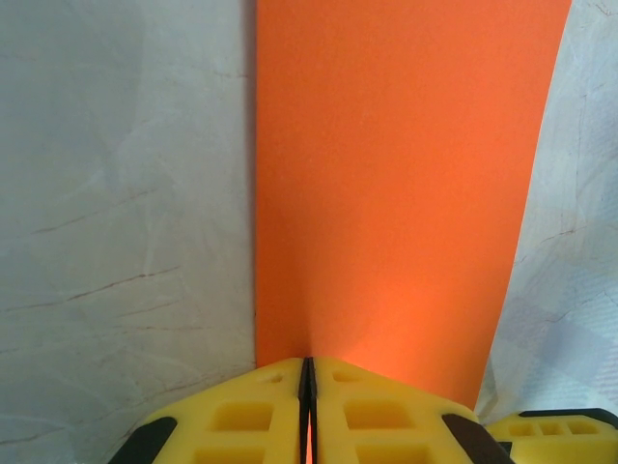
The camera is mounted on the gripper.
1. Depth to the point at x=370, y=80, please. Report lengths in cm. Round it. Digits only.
8
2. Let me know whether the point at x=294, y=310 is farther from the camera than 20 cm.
No.
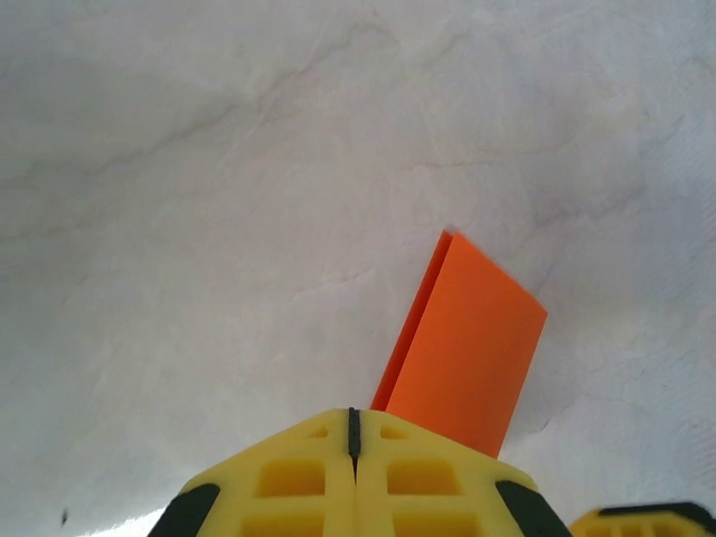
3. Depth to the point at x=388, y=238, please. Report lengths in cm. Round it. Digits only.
19
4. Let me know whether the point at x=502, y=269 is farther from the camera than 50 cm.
No.
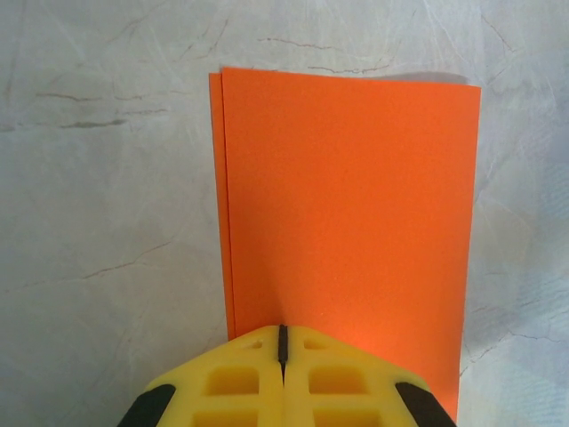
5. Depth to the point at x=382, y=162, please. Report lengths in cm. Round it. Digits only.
10
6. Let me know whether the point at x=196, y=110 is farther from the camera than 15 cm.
No.
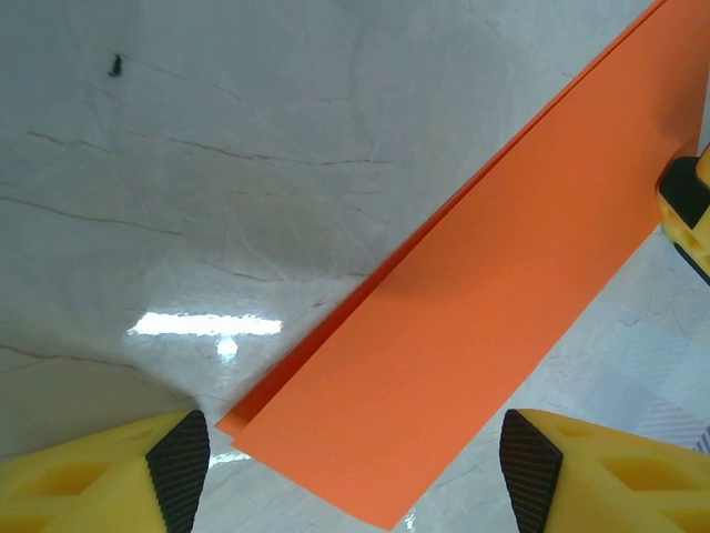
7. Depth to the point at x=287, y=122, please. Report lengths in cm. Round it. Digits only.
8
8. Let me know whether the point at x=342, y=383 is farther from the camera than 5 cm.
Yes.
